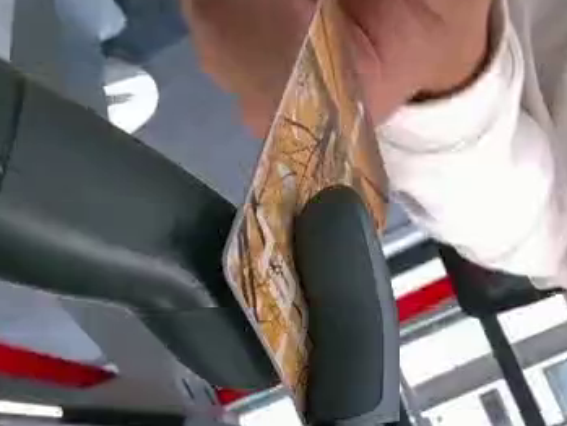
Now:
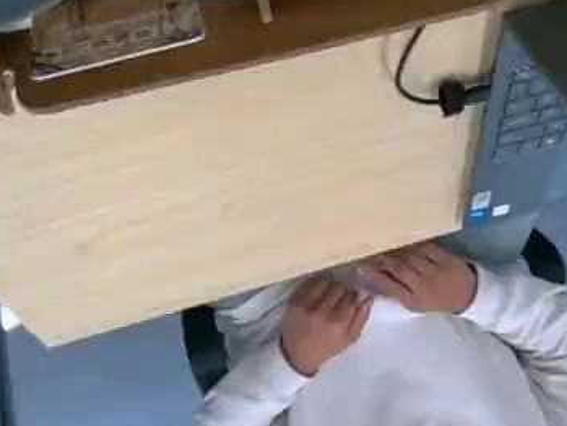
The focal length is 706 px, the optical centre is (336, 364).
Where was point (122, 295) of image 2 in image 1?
out of view
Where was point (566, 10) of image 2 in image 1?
out of view
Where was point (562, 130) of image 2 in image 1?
out of view
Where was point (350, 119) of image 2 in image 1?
out of view
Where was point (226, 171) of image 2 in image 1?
out of view
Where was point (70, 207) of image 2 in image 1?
out of view
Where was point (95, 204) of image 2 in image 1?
out of view
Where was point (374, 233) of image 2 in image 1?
out of view
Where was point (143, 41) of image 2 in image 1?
out of view
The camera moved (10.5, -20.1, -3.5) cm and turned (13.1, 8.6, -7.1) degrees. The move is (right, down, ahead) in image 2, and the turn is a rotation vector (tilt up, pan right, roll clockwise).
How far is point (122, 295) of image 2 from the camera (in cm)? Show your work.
In image 1: out of view, so can't triangulate
Depth ≈ 66.5 cm
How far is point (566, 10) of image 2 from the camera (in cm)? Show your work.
In image 1: out of view, so can't triangulate
Depth ≈ 44.5 cm
